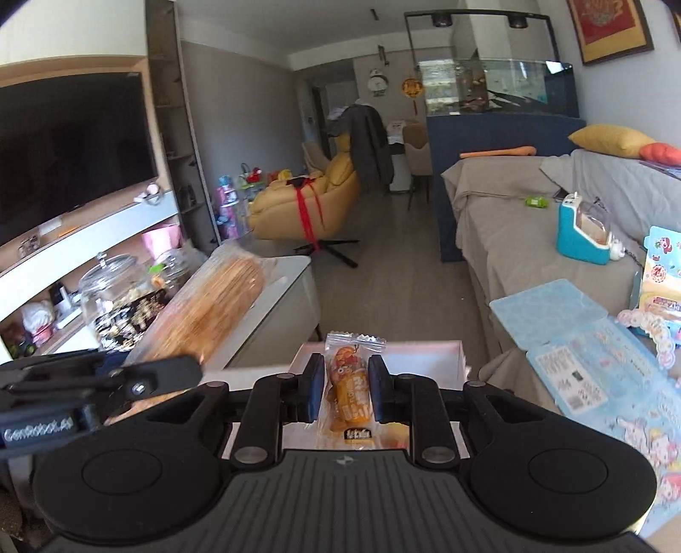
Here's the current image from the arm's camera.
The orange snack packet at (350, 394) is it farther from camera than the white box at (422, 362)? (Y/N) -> N
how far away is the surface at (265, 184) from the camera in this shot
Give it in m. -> 3.683 m
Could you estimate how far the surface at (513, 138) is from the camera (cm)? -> 140.4 cm
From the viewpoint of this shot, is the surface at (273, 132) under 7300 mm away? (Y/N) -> Y
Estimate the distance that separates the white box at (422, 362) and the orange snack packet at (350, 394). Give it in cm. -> 24.3 cm
